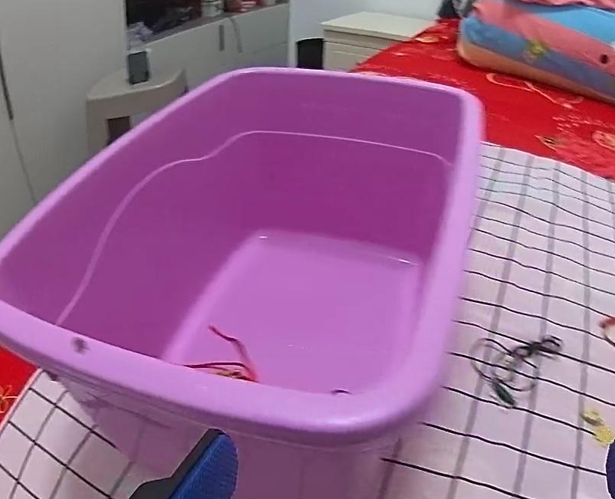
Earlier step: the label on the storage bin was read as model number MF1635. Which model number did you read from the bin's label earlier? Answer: The model number I read was MF1635.
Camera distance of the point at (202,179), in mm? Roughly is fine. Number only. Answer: 426
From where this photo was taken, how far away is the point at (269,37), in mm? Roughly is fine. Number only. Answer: 2188
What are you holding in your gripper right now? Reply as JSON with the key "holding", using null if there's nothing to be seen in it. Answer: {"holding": null}
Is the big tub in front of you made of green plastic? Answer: No, it's purple.
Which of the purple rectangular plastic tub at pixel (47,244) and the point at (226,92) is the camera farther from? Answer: point at (226,92)
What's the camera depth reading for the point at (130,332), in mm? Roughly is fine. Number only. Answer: 347
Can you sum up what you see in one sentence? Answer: A purple plastic tub with some red cord inside stands on a white checked cloth in a bedroom, with thin dark cord lying on the cloth beside it and a red bedspread behind.
